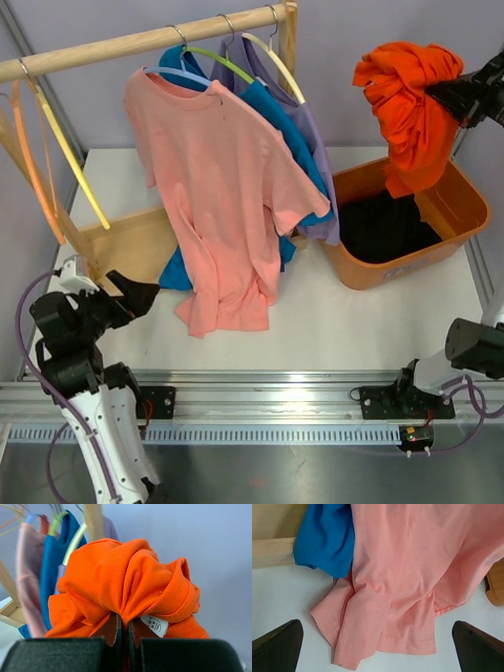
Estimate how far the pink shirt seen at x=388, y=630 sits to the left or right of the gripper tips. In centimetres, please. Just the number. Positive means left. -1.0
